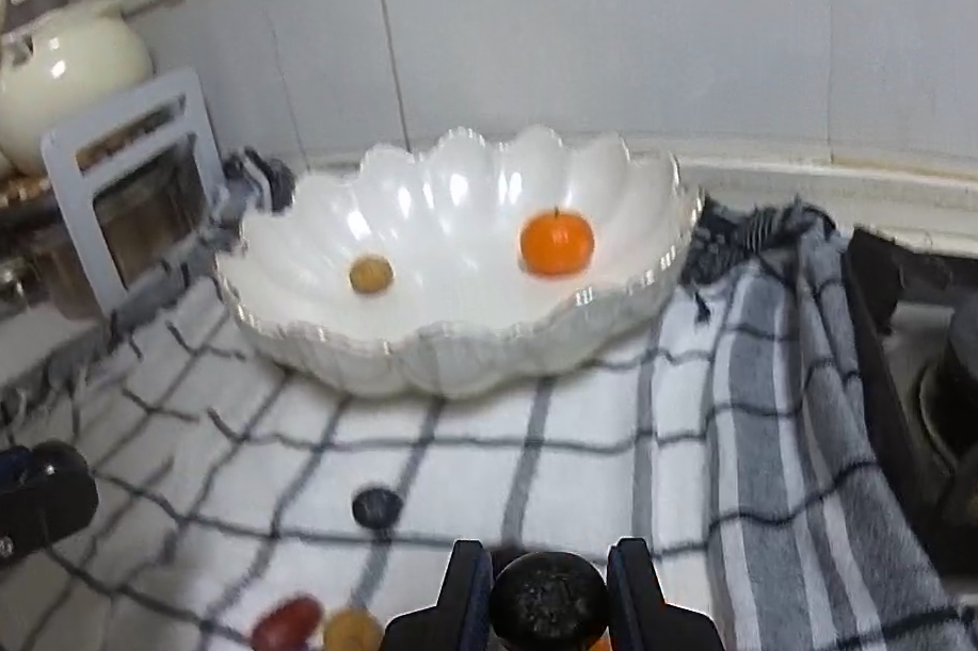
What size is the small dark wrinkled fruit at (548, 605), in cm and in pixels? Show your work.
Real span ~ 2.1 cm
Opposite edges: (507, 564), (590, 647)
Apparent span = sqrt((590 - 507)**2 + (647 - 564)**2) = 117 px
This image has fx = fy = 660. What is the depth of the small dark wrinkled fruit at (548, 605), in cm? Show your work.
Distance from the camera = focal length * real span / apparent span = 660 * 2.1 / 117 = 11.8 cm
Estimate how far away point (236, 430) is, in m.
0.329
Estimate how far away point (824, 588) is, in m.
0.209
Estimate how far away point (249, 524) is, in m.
0.274
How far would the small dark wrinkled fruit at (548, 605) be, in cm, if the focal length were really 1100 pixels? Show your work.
Distance from the camera = focal length * real span / apparent span = 1100 * 2.1 / 117 = 19.7 cm
